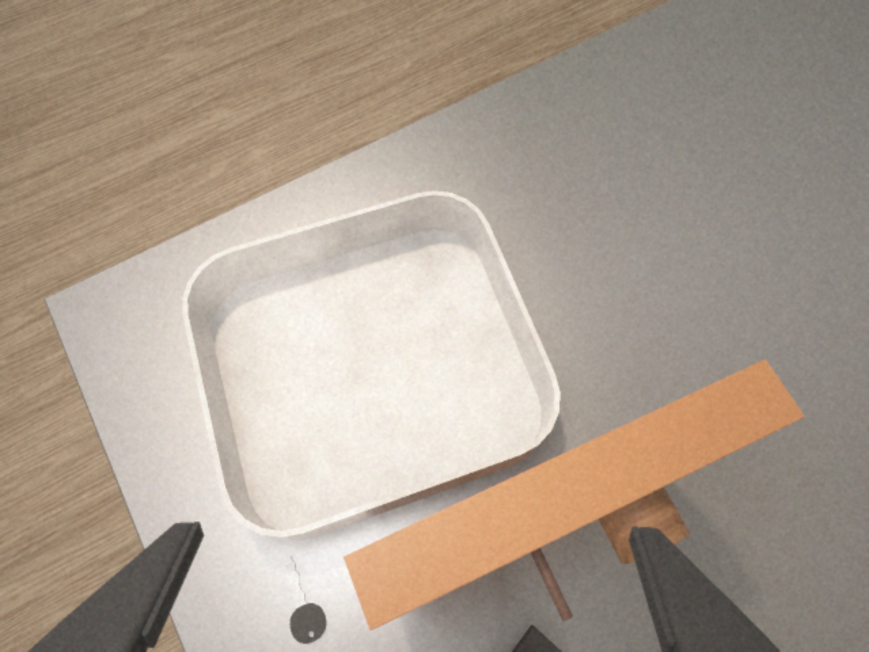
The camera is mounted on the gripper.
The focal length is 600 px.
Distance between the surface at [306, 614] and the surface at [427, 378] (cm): 18.9cm
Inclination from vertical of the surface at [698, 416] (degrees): 90 deg
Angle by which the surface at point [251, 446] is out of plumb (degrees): 90 deg
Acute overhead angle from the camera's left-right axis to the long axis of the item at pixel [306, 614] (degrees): 77 deg
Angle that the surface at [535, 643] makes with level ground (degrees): 0 deg
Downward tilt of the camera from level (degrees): 69 deg
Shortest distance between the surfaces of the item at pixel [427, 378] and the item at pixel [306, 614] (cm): 1.1cm
